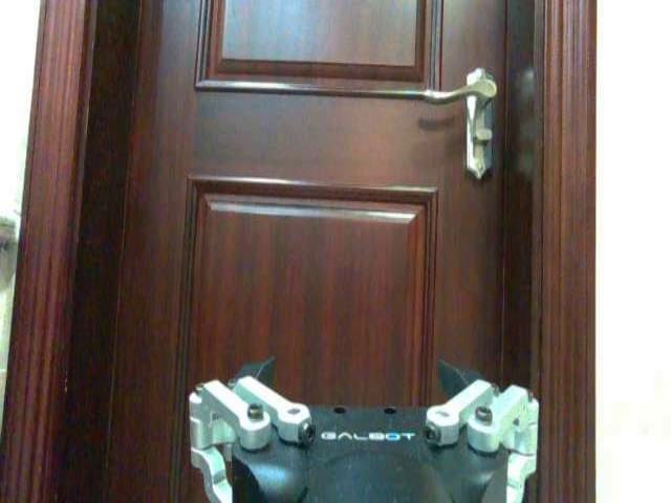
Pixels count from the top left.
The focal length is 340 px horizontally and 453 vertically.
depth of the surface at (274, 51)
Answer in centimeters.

approx. 61.4cm

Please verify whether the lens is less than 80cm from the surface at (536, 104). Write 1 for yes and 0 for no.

1

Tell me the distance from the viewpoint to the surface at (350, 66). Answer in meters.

approx. 0.607m

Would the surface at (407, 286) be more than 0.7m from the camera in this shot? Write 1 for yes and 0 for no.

0

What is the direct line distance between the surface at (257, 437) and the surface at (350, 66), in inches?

approx. 22.4in

